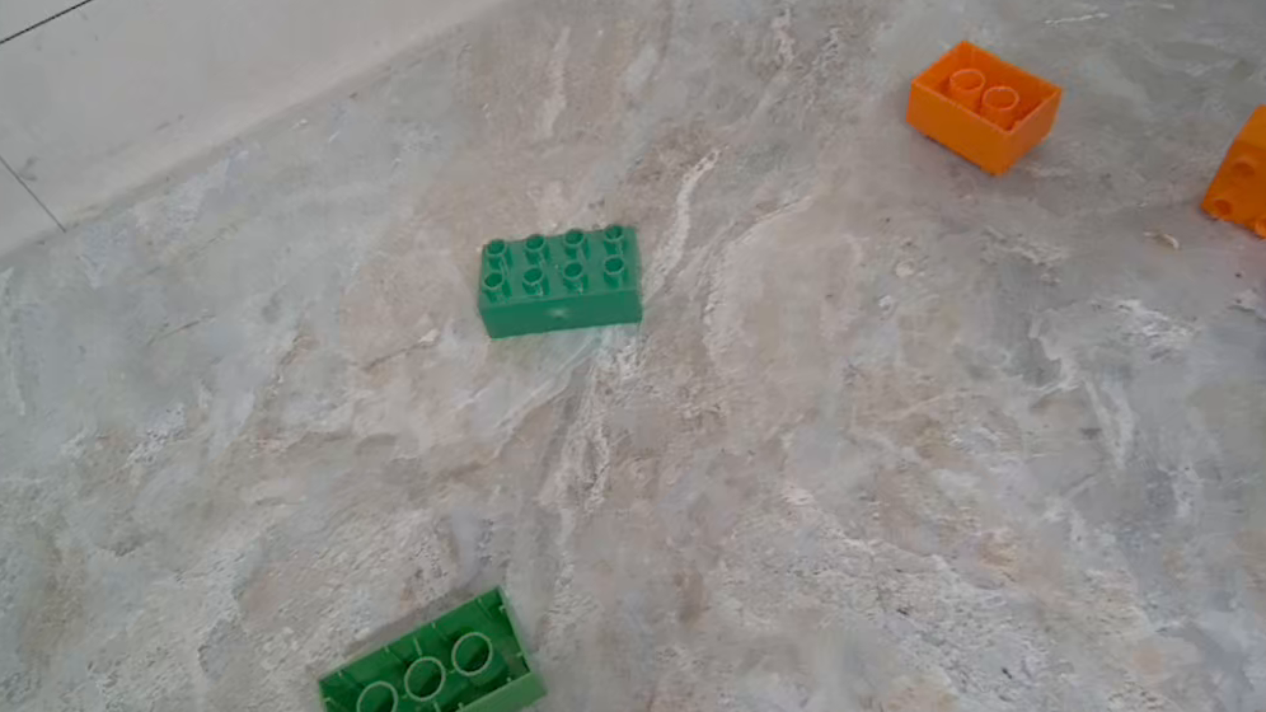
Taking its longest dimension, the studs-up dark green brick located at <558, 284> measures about 6.3 cm.
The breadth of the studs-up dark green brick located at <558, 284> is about 3.6 cm.
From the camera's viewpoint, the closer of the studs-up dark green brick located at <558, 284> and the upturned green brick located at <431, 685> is the upturned green brick.
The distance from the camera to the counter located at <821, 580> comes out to 27.3 cm.
